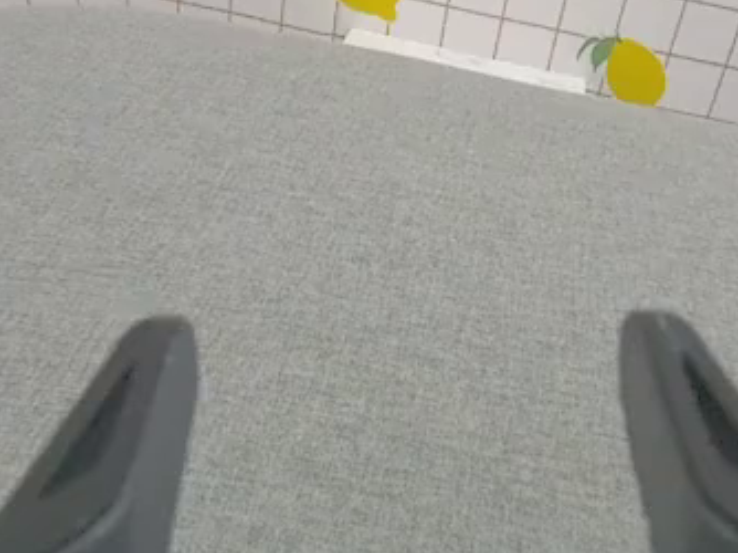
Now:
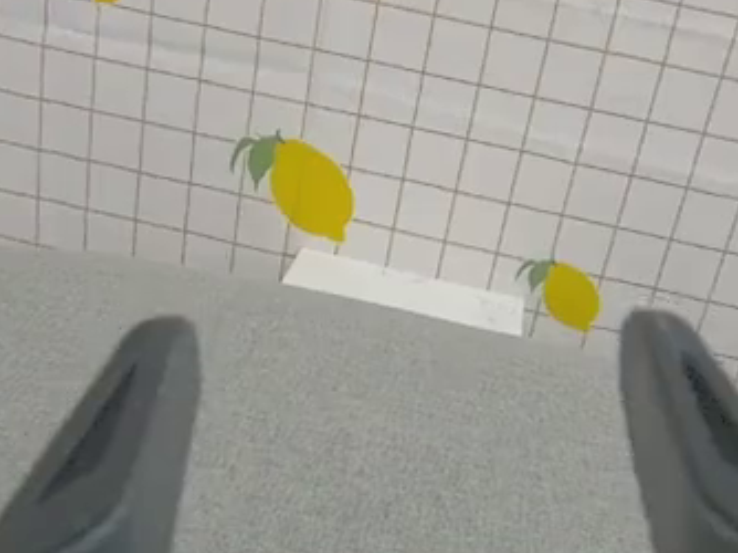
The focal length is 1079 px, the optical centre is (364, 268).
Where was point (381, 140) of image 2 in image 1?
out of view
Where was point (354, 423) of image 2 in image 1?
[398, 175]
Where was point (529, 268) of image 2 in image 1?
[591, 46]
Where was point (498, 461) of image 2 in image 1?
[552, 213]
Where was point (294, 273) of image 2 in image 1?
[343, 53]
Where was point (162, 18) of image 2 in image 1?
out of view
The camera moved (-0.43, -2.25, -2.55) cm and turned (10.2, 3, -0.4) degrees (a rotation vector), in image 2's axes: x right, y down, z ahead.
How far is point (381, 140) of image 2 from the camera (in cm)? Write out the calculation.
Match in image 1: out of view, so can't triangulate
Estimated depth: about 95.2 cm
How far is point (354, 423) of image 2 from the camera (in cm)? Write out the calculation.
Match in image 1: (398, 175)
Lens distortion: small
Corrected for the turn = (398, 175) rotated by (-10.2, -3, 0.4) degrees = (341, 368)
Shift in y = 368 - 423 = -55 px
Pixels from centre = 368 - 268 = 100 px
Depth = (focal length * move down - pixels from centre * move ahead) / shift = (1079 * (-2.25) - 100 * (-2.55)) / (-55) = (-2427.75 - (-255)) / (-55) = -2172.75 / (-55) = 39.5 cm
